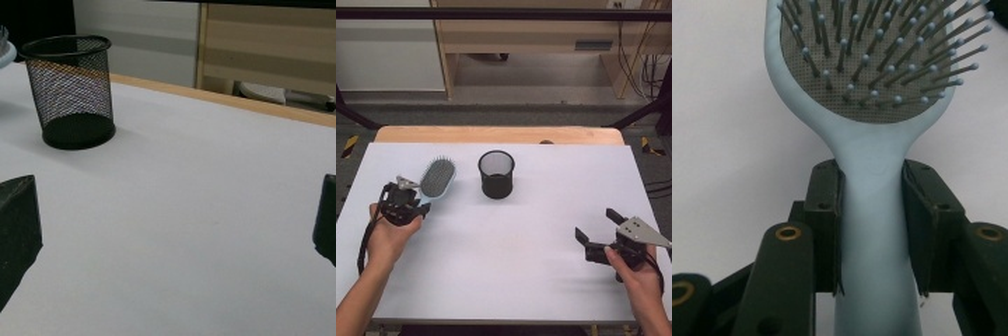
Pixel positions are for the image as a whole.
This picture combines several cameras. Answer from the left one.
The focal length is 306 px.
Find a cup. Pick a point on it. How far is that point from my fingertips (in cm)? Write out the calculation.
Where the fingertips would meet: pixel (175, 185), depth ≈ 11.2 cm
Cup: pixel (72, 90), depth ≈ 28.7 cm
Ahead = object depth - fingertip depth = 28.7 - 11.2 = 17.5 cm
Right of the fingertips ≈ -8.3 cm
Down from the fingertips ≈ -8.0 cm
Straight-line distance = √(ahead² + right² + down²) = √(17.5² + (-8.3)² + (-8.0)²) = 21.0 cm
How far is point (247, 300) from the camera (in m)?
0.17
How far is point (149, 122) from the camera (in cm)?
37.5
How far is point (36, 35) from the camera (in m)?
1.50
